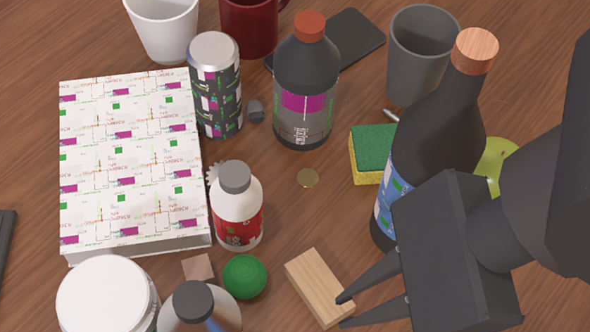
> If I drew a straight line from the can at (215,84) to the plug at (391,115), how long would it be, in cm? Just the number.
22.4
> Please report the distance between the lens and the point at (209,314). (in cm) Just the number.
50.1
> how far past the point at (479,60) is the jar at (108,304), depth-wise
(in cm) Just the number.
9.5
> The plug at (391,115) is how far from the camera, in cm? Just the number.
80.3
